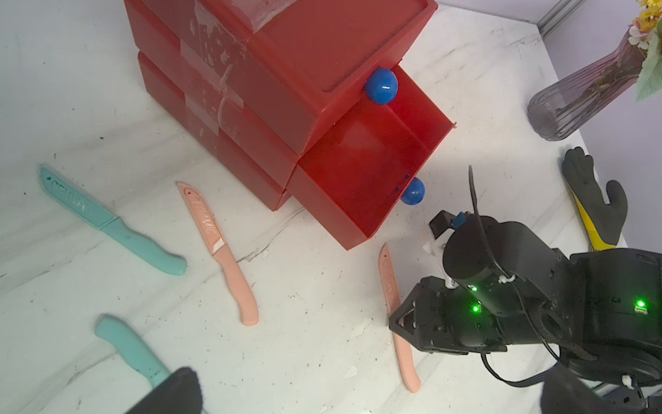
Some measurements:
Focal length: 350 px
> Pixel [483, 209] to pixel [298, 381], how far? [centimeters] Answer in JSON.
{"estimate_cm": 36.8}
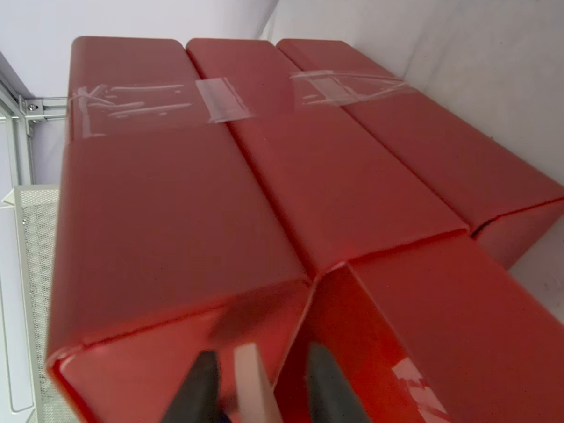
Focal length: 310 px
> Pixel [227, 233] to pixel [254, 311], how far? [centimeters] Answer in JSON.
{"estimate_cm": 2.4}
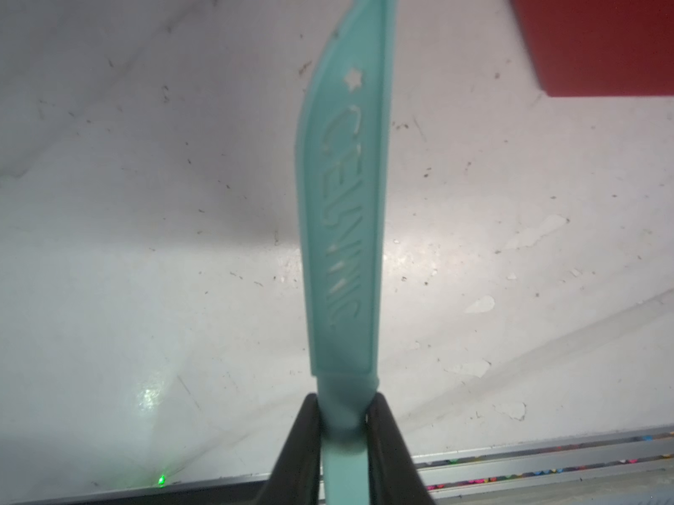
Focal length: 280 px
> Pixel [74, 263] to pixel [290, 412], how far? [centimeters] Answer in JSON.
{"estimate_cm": 14.0}
